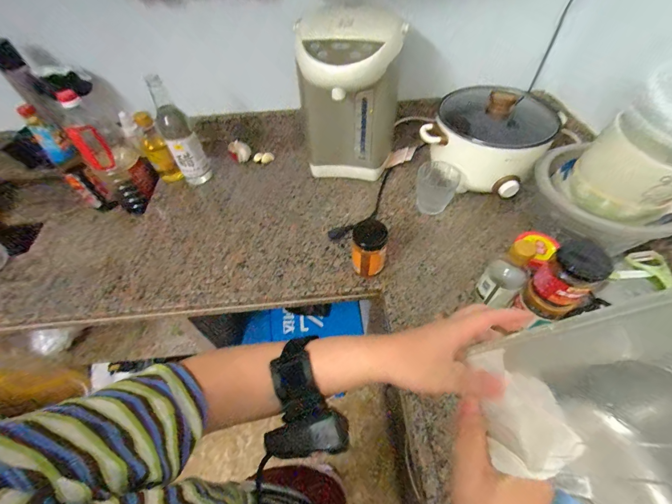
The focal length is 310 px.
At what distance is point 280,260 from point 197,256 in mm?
165

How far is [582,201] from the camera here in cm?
52.7

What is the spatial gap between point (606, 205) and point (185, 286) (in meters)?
0.739

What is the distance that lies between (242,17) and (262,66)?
0.643ft

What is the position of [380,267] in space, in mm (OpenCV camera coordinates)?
(85, 29, 578)

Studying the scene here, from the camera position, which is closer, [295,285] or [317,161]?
[295,285]

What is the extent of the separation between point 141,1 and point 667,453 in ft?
3.839

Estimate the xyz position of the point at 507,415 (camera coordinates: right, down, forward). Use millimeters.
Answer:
(122, 116, 218)

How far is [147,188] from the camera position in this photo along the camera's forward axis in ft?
2.541

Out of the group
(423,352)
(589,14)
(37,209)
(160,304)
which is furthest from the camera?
(37,209)

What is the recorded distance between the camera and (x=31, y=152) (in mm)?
712

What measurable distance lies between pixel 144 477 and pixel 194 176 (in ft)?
2.086

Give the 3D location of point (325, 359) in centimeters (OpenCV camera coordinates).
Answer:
(-0.9, 9.6, 27.3)

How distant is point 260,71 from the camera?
102.6cm

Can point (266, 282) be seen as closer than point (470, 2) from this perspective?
Yes

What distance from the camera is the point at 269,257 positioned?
611mm

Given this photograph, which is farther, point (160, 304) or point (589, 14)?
point (589, 14)

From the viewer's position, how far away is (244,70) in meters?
0.972

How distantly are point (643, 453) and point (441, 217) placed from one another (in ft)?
1.764

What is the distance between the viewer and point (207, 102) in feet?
3.026

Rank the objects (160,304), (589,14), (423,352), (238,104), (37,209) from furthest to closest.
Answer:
(238,104) → (37,209) → (589,14) → (160,304) → (423,352)

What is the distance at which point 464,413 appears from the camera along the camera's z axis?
23.2 cm

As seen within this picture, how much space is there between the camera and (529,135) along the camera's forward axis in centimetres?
76.6
